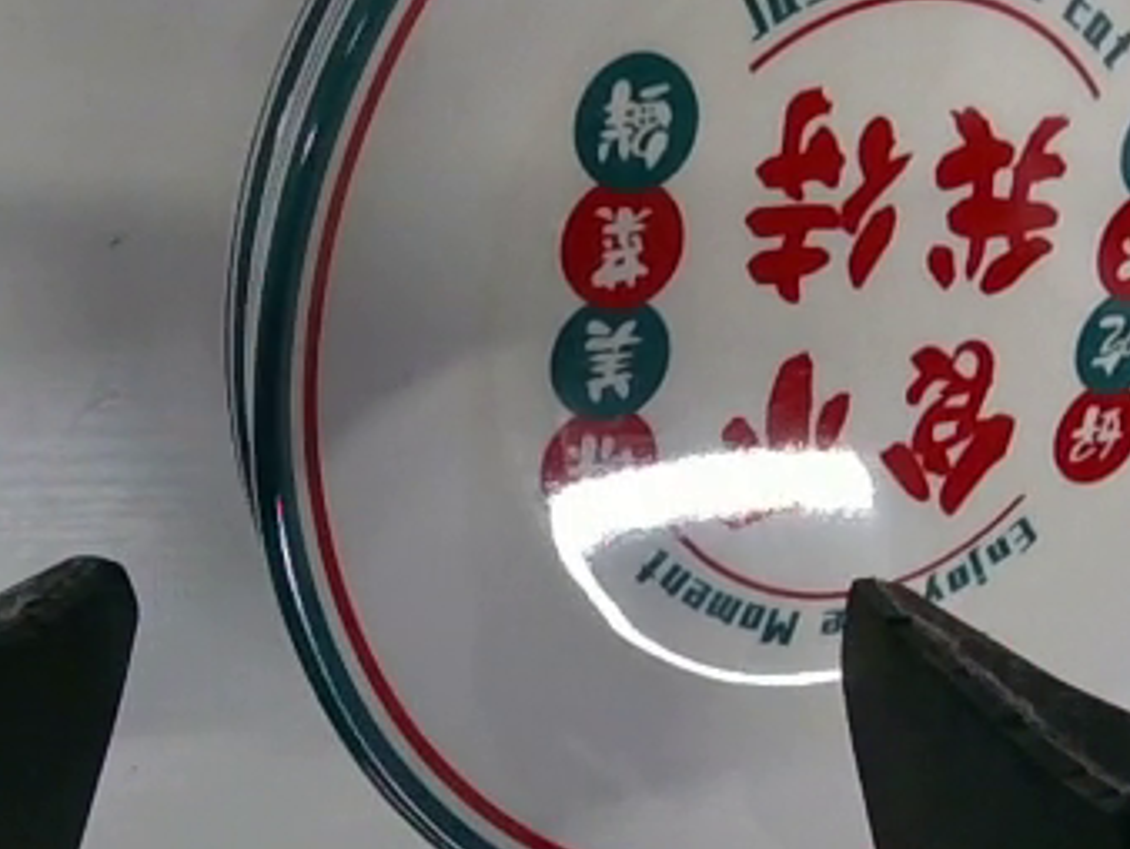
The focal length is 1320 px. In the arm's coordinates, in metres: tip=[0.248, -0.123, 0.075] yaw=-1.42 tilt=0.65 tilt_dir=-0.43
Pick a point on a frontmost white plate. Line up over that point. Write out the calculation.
Frontmost white plate: pixel (890, 138)
Going straight down, the gripper lands at: (337, 429)
Gap right in the picture ≈ 0.077 m
Gap up in the picture ≈ 0.045 m
Picture right, in the arm's axes = (cos(yaw), sin(yaw)) = (cos(-1.42), sin(-1.42)) = (0.150, -0.989)
Picture up, in the arm's axes = (-sin(yaw), cos(yaw)) = (0.989, 0.150)
Move = gap right · picture right + gap up · picture up = 0.077 · (0.150, -0.989) + 0.045 · (0.989, 0.150) = (0.056, -0.069) m
New position = tip + move = (0.248, -0.123) + (0.056, -0.069) = (0.304, -0.192) m
Length of the move = √(0.056² + (-0.069)²) = 0.089 m
Lined up before the move (within 0.02 m)? 0.089 ≥ 0.02, so no
